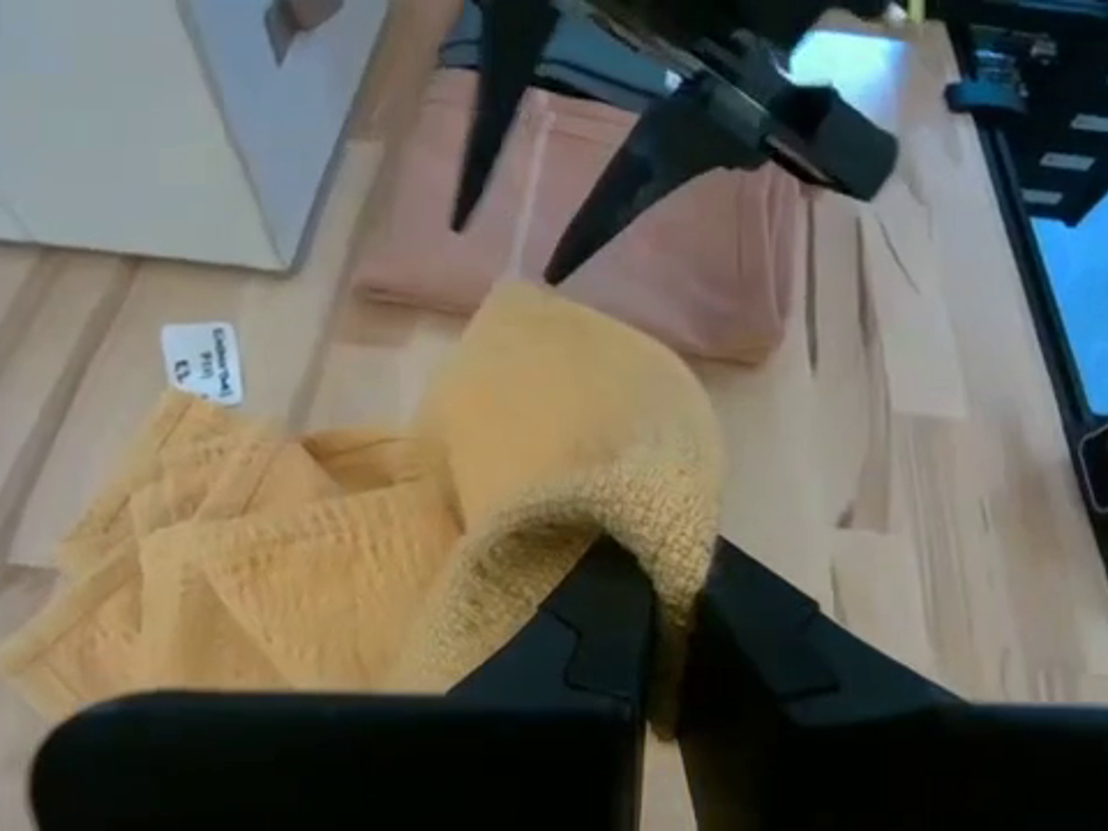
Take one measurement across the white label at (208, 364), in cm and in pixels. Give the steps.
Actual size ≈ 3.7 cm
Endpoints: (167, 364), (238, 364)
Size in pixels = 238 - 167 = 71 px
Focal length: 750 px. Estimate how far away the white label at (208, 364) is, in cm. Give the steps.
Depth = focal length · actual size / size in pixels = 750 · 3.7 / 71 = 39.1 cm
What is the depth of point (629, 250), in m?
0.434
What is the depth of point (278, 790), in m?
0.036
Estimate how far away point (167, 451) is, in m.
0.344
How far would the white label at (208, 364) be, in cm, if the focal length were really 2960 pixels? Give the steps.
Depth = focal length · actual size / size in pixels = 2960 · 3.7 / 71 = 154.3 cm
